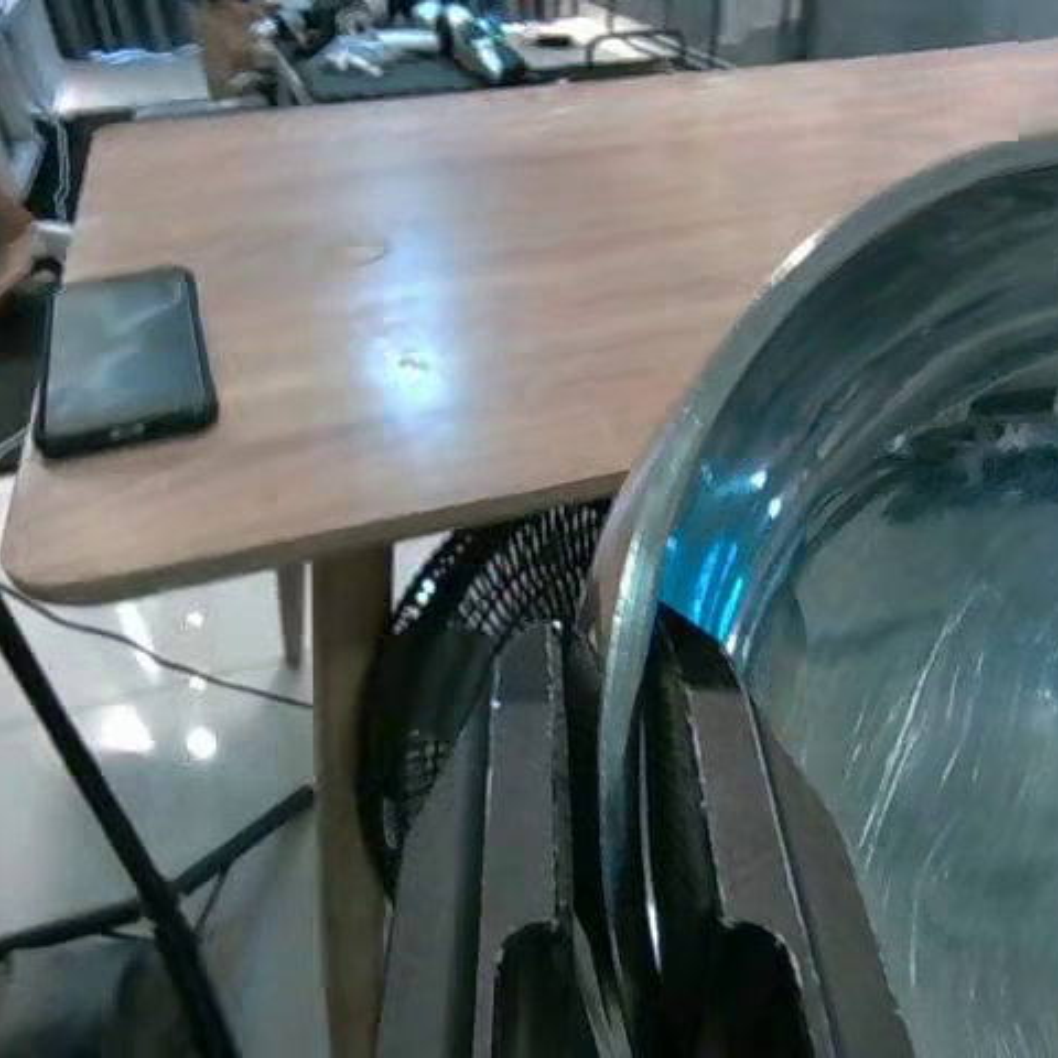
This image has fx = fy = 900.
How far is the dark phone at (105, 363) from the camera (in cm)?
36.8
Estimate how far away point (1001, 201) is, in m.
0.112
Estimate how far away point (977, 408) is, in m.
0.135
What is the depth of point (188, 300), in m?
0.442
